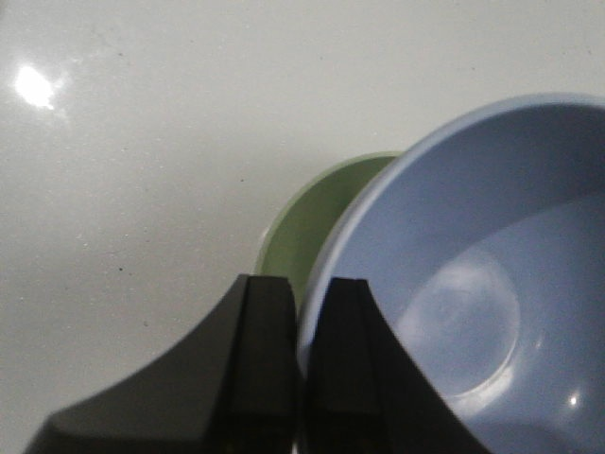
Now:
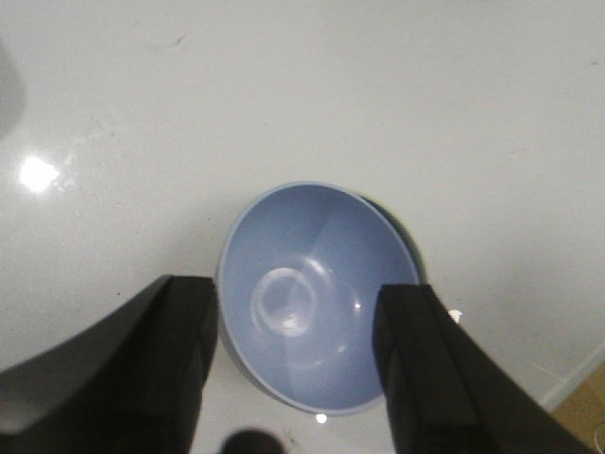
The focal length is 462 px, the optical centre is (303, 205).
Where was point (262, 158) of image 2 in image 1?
[312, 104]
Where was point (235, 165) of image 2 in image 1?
[278, 110]
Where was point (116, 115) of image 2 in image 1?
[126, 29]
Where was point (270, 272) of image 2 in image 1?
hidden
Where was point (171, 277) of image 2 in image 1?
on the gripper
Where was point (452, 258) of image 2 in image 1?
hidden
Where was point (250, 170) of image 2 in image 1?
[296, 119]
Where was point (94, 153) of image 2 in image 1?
[94, 78]
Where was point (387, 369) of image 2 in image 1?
on the gripper
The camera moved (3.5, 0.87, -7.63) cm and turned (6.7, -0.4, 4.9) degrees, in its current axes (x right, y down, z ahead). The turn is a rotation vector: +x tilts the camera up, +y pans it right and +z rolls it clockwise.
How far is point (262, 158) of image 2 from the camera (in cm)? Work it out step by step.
Same point in image 1: (312, 104)
Lens distortion: small
Corrected for the turn = (312, 104) rotated by (-6.7, 0.4, -4.9) degrees = (309, 159)
Parallax in x = 309 - 262 = 47 px
Pixels from centre = 309 - 303 = 6 px
Depth = (focal length * move right - pixels from centre * move ahead) / parallax = (462 * 3.5 - 6 * (-7.63)) / 47 = (1617 - (-45.78)) / 47 = 1662.78 / 47 = 35.4 cm
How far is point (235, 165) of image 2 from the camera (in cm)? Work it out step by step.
Same point in image 1: (278, 110)
Lens distortion: small
Corrected for the turn = (278, 110) rotated by (-6.7, 0.4, -4.9) degrees = (276, 167)
Parallax in x = 276 - 235 = 41 px
Pixels from centre = 276 - 303 = -27 px
Depth = (focal length * move right - pixels from centre * move ahead) / parallax = (462 * 3.5 - (-27) * (-7.63)) / 41 = (1617 - 206.01) / 41 = 1410.99 / 41 = 34.4 cm
